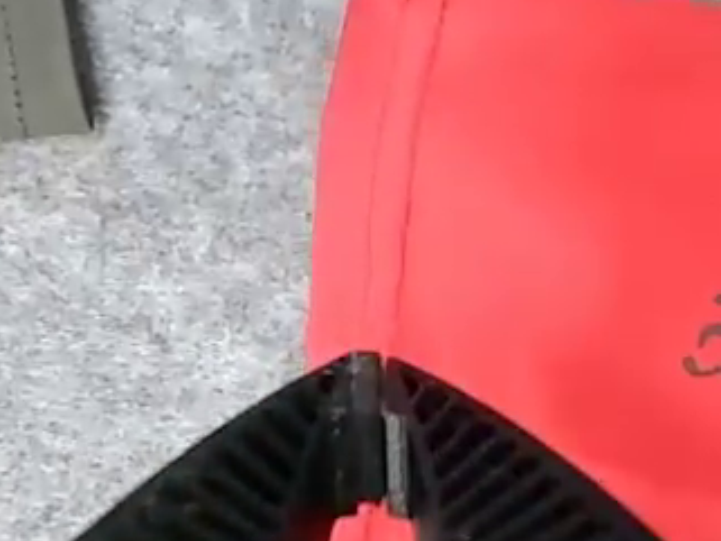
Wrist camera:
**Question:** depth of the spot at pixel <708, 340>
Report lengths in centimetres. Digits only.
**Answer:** 19.5

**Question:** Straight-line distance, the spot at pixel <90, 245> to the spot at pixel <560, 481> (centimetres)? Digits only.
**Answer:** 12.8

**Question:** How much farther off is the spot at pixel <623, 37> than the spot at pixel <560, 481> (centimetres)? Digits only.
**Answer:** 7.1

